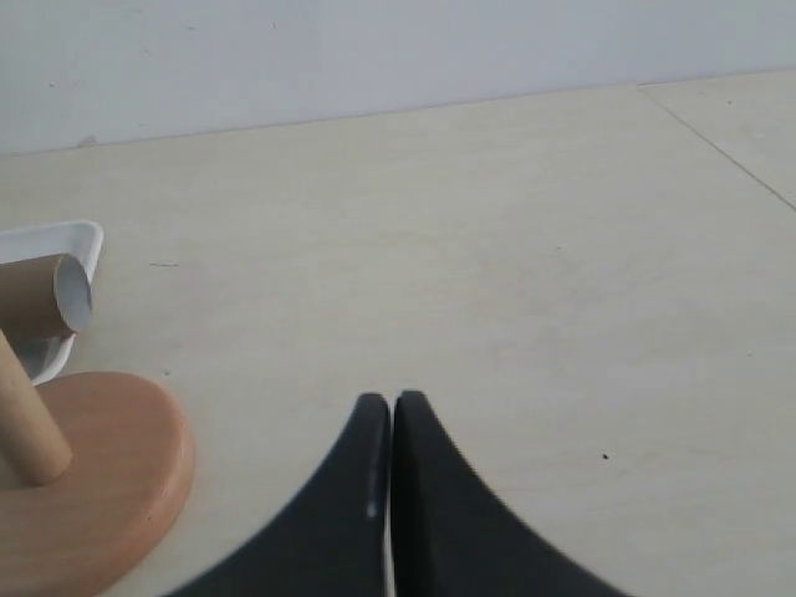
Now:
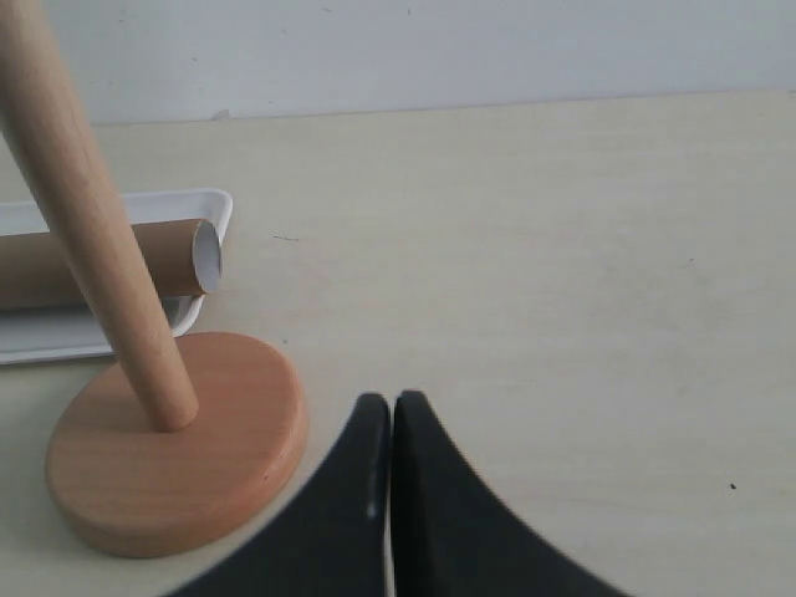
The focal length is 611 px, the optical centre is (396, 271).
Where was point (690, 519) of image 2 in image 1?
[572, 493]
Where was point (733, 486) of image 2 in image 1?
[605, 457]
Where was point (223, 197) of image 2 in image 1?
[92, 228]
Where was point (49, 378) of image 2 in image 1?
out of view
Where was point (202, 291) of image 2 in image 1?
[70, 330]
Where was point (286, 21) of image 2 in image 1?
[148, 41]
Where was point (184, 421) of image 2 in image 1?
[55, 471]
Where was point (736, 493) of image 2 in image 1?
[610, 463]
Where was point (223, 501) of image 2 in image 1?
[103, 551]
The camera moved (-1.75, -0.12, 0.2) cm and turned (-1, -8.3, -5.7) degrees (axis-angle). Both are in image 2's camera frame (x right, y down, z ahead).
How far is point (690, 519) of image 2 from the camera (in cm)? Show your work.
Same point in image 1: (572, 493)
Lens distortion: small
Corrected for the turn = (572, 493) rotated by (1, 8.3, 5.7) degrees = (647, 514)
Shift in x = 647 - 690 = -43 px
Pixels from centre = 647 - 396 = 251 px
Depth = (focal length × move right - pixels from centre × move ahead) / shift = (611 × (-1.75) - 251 × 0.2) / (-43) = (-1069.25 - 50.2) / (-43) = -1119.45 / (-43) = 26.0 cm
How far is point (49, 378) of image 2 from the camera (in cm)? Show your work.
Same point in image 1: out of view, so can't triangulate
Depth by eye ≈ 37.2 cm
